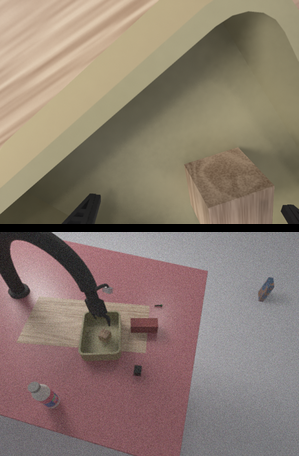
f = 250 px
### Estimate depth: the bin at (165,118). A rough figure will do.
I'd estimate 6 inches.

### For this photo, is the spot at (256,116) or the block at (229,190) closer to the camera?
Looks like the block at (229,190).

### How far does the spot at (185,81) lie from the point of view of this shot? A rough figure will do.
5 inches from the camera.

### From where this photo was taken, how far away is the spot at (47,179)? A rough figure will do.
Depth: 6 inches.

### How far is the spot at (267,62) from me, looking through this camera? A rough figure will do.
Roughly 5 inches.

